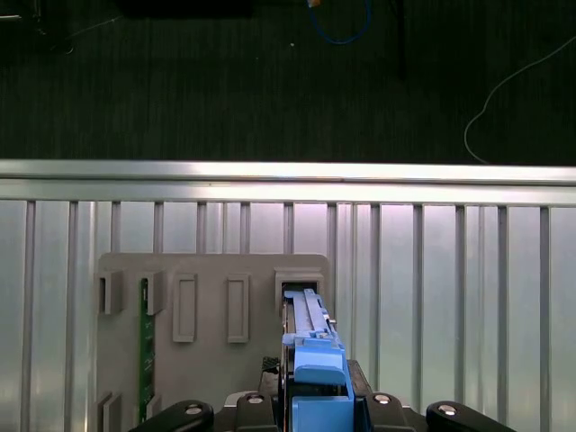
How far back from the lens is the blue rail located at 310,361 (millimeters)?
Its depth is about 120 mm.
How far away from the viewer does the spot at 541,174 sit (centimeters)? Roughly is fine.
About 33 cm from the camera.
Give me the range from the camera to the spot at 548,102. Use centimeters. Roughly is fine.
About 118 cm.
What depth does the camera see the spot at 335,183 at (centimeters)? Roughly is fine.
Its depth is about 33 cm.
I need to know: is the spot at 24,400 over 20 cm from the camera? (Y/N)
Y
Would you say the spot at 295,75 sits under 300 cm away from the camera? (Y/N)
Y
